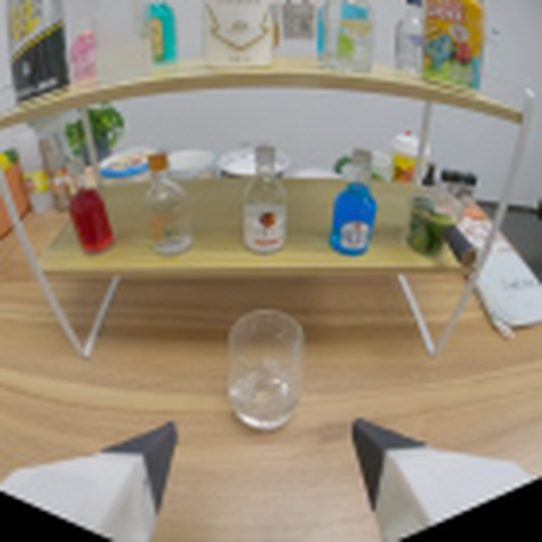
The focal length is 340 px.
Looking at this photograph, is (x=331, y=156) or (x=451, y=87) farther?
(x=331, y=156)

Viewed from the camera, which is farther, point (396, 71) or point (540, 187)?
point (540, 187)

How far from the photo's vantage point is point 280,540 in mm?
244

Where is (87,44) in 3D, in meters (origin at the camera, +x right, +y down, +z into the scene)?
(-0.194, -0.244, 0.260)

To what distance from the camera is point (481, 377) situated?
1.255 ft

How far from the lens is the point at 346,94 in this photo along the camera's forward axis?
1.82 m

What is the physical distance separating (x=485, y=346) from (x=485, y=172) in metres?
2.33

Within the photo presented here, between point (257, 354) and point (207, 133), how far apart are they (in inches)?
76.09

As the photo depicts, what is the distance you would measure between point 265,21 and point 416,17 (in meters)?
0.20

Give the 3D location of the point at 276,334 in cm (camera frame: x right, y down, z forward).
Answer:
(0.6, 6.0, 31.2)

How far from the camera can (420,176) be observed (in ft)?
1.47

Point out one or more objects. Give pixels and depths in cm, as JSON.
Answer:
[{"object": "shelf rack", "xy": [257, 261], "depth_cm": 31.4}]

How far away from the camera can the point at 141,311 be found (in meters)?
0.47

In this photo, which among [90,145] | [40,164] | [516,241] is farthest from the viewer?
[516,241]

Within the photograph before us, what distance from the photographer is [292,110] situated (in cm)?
189.6

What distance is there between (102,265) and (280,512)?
303 mm

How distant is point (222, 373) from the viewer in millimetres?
400

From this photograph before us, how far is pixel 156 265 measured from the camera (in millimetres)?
308
